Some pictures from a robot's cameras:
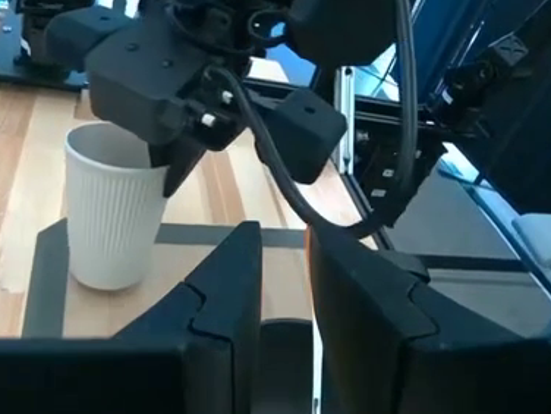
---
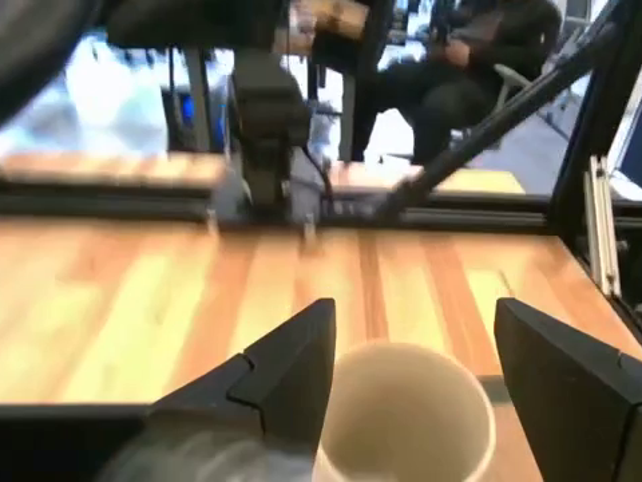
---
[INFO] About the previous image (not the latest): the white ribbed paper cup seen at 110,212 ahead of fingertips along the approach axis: 19.3 cm.
